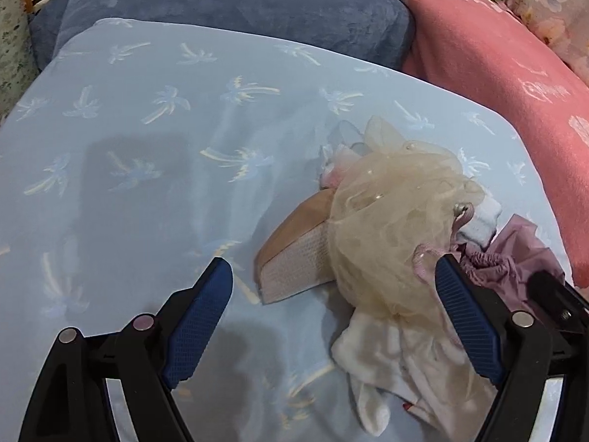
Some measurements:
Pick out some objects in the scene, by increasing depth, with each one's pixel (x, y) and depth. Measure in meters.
1. cream tulle fabric: [399, 196], 0.145 m
2. beige fabric strap: [294, 259], 0.166 m
3. mauve fabric garment: [516, 253], 0.168 m

